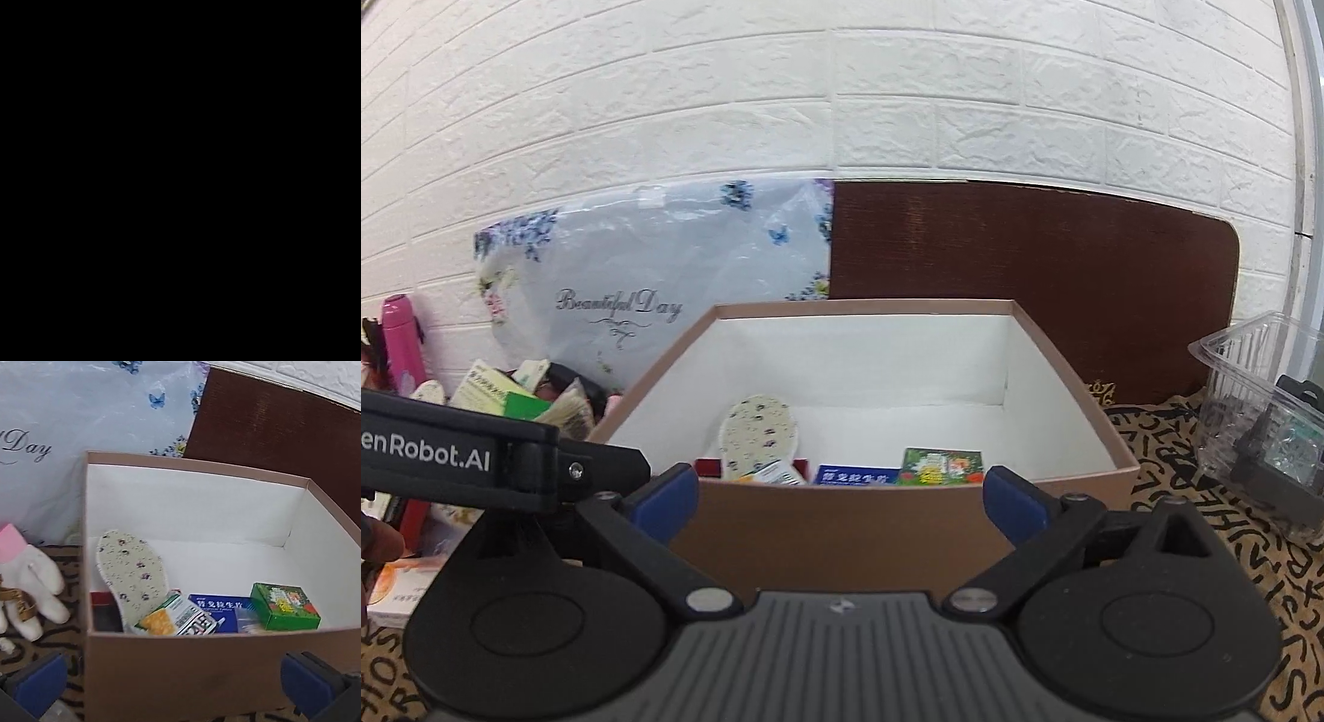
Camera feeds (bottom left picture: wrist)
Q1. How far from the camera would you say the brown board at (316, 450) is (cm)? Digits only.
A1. 46.3

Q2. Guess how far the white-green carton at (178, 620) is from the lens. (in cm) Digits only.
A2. 31.6

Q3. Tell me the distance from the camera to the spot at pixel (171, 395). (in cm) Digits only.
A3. 38.2

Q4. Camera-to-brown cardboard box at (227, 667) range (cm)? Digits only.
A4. 23.0

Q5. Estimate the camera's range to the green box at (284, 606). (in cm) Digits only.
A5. 35.7

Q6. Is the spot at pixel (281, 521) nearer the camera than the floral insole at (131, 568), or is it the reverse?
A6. floral insole at (131, 568)

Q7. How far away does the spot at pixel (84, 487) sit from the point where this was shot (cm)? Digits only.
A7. 31.9

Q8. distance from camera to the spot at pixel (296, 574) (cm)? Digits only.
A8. 48.4

